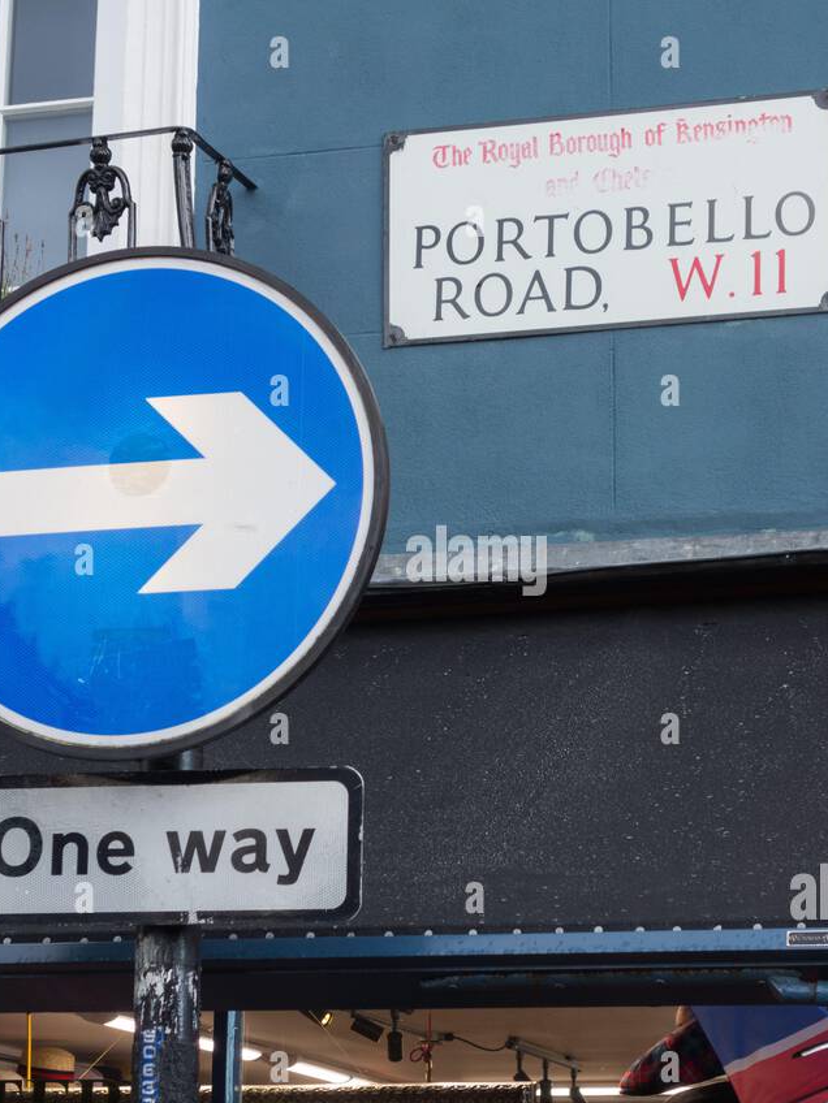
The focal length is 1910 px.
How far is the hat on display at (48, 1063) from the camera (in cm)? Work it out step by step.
Opposite edges: (20, 1062), (76, 1064)
Actual size ≈ 19.0 cm
Size in the image = √((76 − 20)² + (1064 − 1062)²) = 56 px
Distance = focal length × actual size / size in the image = 1910 × 19.0 / 56 = 648.0 cm
